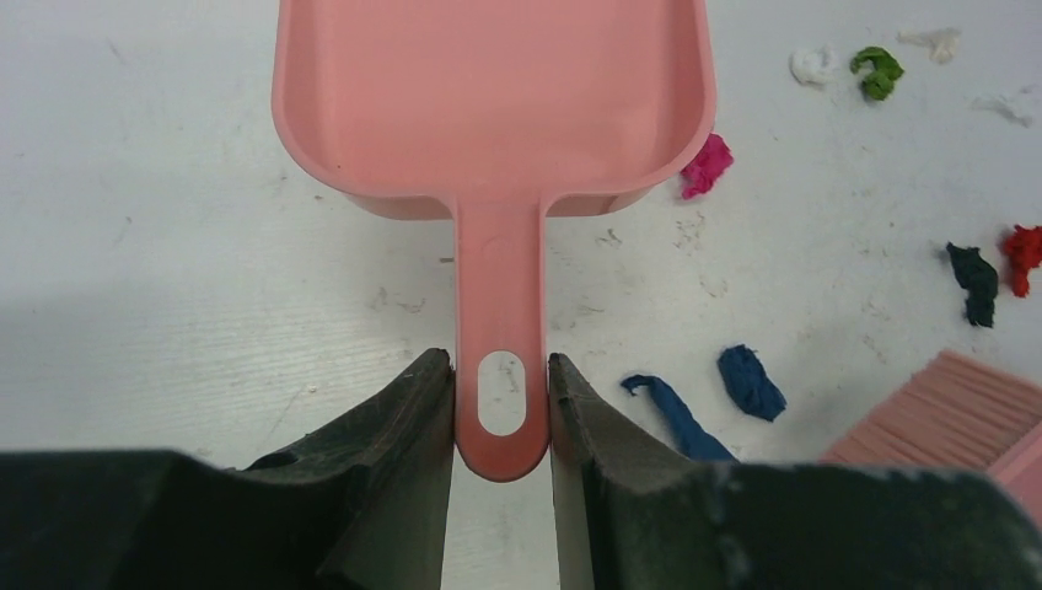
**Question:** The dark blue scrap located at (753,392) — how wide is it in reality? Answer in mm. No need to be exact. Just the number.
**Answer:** 32

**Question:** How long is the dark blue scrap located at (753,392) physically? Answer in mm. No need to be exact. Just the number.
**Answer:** 64

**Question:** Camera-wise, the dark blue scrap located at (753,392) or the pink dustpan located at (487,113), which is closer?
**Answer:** pink dustpan

